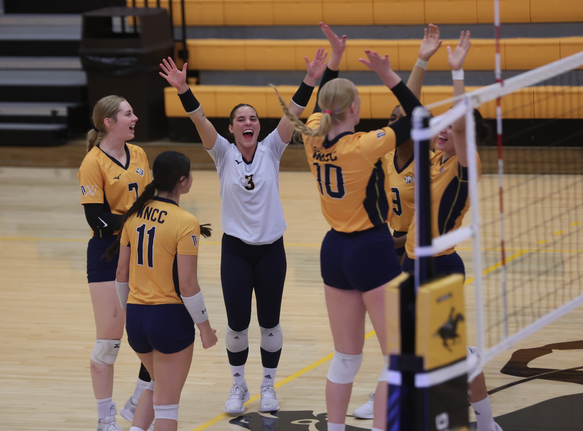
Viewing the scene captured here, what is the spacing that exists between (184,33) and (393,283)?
18.6 meters

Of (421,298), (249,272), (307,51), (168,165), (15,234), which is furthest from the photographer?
(307,51)

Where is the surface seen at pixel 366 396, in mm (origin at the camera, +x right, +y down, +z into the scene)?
(459, 1112, 8719)

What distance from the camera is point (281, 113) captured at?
830 inches

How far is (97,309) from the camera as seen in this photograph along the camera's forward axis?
7.88 m

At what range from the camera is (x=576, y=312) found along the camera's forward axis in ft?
36.2

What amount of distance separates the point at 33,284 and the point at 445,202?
7.30 metres

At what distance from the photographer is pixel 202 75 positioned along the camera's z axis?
2391 cm

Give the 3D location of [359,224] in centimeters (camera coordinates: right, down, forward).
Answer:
(30, 4, 634)

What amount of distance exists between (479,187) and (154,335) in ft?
35.1

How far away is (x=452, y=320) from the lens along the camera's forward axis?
15.0 ft

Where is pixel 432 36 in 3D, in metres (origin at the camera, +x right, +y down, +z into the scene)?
(0.68, -0.87, 6.85)

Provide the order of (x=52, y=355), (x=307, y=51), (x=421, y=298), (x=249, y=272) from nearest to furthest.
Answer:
(x=421, y=298) → (x=249, y=272) → (x=52, y=355) → (x=307, y=51)

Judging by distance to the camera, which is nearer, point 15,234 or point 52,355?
point 52,355

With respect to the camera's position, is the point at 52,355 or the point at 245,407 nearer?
the point at 245,407

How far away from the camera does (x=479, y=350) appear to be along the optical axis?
511 cm

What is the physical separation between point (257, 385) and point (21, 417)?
155cm

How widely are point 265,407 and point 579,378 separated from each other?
1986mm

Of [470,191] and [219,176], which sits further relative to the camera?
[219,176]

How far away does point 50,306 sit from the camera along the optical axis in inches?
486

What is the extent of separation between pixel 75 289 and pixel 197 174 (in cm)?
877

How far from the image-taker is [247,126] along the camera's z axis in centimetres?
816

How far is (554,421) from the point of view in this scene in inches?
304
